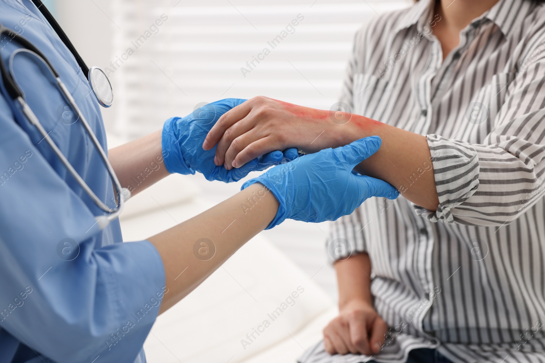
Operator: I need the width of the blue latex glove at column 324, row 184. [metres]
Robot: about 0.083 metres
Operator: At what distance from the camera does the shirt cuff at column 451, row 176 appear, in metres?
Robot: about 0.693 metres
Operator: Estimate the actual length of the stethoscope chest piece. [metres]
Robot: about 0.049 metres
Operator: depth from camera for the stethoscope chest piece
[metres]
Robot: about 0.643 metres
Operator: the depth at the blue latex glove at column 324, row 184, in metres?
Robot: about 0.673 metres
